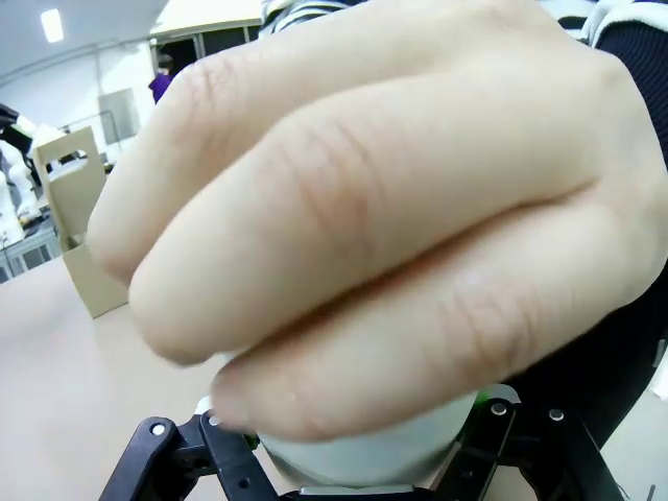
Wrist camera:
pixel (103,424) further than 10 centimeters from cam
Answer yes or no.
yes
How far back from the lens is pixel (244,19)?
about 535.1 centimeters
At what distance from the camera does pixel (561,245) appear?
about 4.7 centimeters
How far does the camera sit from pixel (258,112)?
about 5.3 centimeters
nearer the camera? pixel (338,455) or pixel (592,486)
pixel (592,486)
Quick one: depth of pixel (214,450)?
about 8.5 centimeters
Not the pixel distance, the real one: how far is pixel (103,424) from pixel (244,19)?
about 673.2 centimeters
